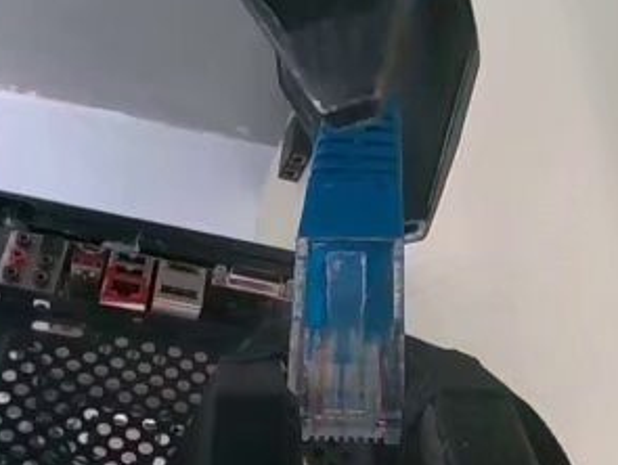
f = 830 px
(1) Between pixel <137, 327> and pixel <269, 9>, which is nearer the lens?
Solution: Pixel <269, 9>
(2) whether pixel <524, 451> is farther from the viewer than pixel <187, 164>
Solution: No
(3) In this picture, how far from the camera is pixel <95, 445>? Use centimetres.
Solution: 27.0 cm
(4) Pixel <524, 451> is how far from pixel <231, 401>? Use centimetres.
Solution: 2.7 cm
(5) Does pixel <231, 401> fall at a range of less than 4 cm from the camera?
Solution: No
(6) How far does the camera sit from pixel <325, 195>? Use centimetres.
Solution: 8.6 cm
